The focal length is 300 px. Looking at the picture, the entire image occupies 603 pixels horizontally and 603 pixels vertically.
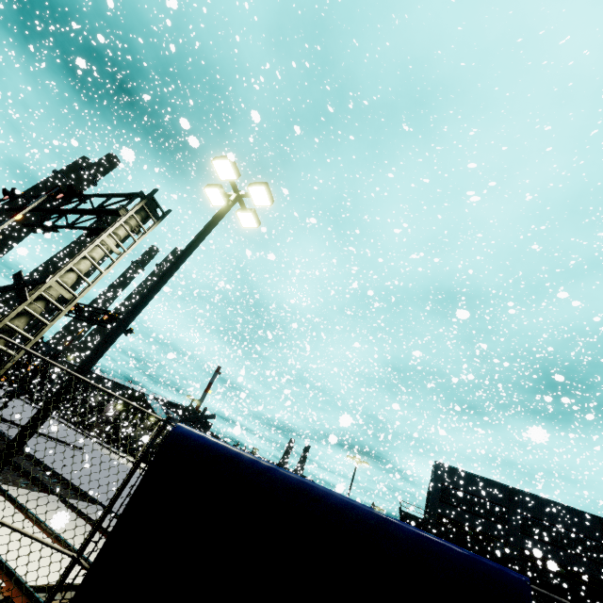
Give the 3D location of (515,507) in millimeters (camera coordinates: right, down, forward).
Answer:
(24127, 23173, 33938)

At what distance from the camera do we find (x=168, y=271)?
25.2 ft

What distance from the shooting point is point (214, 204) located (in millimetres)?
10414

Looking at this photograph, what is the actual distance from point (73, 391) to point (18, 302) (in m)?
56.7

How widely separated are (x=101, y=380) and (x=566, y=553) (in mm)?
65636

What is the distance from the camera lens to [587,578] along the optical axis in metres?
29.4

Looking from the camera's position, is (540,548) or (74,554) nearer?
(74,554)

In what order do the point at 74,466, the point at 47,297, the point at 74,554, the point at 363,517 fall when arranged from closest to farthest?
the point at 363,517, the point at 74,554, the point at 47,297, the point at 74,466

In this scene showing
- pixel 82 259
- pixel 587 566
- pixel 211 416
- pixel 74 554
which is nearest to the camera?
pixel 74 554

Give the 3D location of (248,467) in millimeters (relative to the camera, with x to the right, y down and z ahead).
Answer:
(-614, 1918, 3477)

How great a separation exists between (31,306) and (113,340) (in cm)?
292

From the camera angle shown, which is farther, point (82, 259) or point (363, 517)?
point (82, 259)

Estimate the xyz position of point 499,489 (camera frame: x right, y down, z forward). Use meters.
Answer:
(23.33, 22.11, 35.47)

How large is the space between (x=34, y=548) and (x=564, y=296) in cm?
1195

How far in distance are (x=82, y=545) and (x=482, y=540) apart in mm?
40431

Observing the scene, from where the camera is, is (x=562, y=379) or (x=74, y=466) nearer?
(x=562, y=379)

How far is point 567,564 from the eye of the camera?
1195 inches

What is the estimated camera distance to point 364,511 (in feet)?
9.70

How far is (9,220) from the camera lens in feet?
27.6

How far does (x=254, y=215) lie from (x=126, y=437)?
4904 centimetres

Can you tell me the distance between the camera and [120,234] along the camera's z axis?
30.5ft

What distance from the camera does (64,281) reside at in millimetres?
8156

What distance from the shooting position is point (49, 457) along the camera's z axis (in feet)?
58.1
